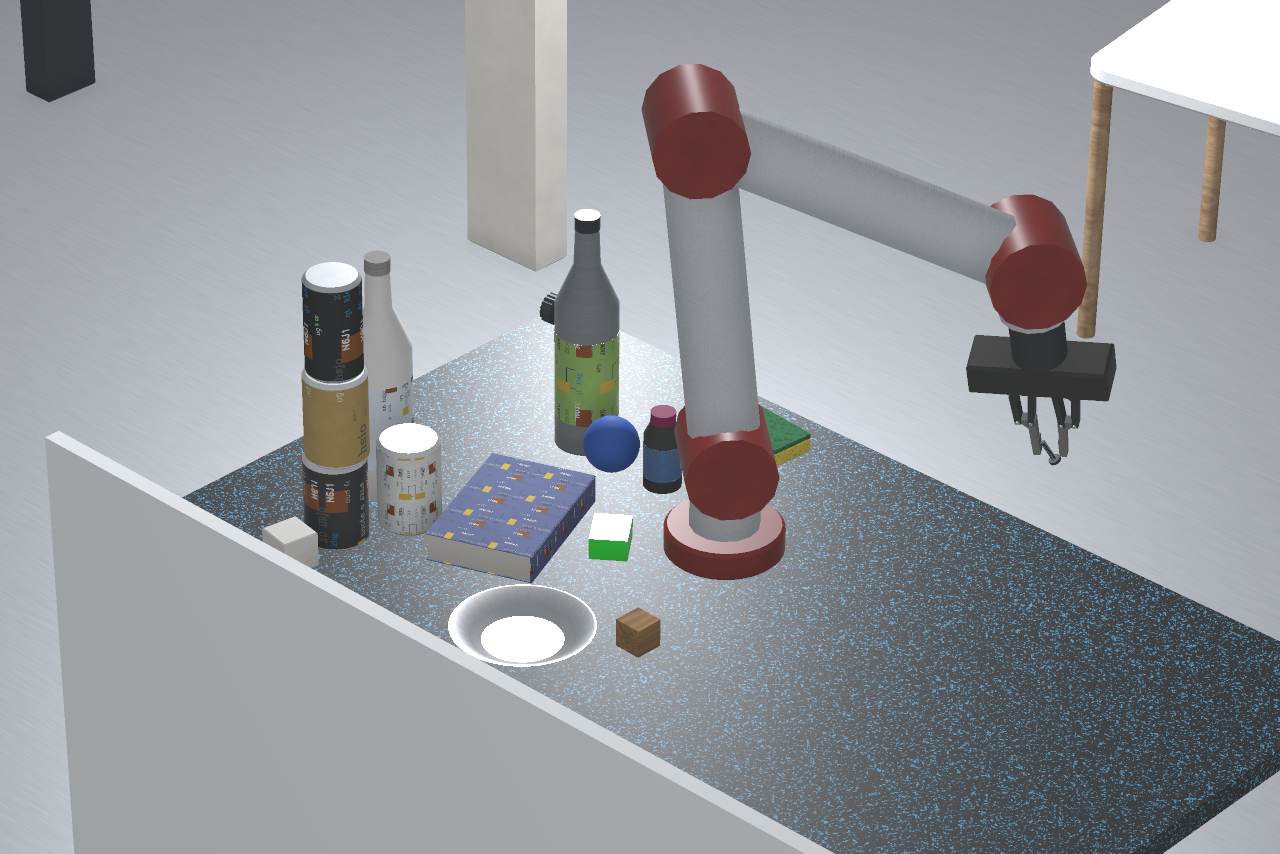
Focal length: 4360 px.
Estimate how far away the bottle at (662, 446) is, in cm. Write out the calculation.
True size ≈ 10.6 cm
Edges: (662, 405), (662, 493)
Size in the image = 493 − 405 = 88 px
Distance from the camera = focal length × true size / size in the image = 4360 × 10.6 / 88 = 525.2 cm
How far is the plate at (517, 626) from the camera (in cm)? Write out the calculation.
True size ≈ 16.2 cm
Edges: (448, 626), (596, 626)
Size in the image = 596 − 448 = 148 px
Distance from the camera = focal length × true size / size in the image = 4360 × 16.2 / 148 = 477.2 cm
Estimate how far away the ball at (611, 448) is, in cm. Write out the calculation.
True size ≈ 6.6 cm
Edges: (611, 415), (611, 472)
Size in the image = 472 − 415 = 57 px
Distance from the camera = focal length × true size / size in the image = 4360 × 6.6 / 57 = 504.8 cm
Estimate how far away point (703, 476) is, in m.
4.838
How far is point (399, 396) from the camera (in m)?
4.976
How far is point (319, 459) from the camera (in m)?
4.881
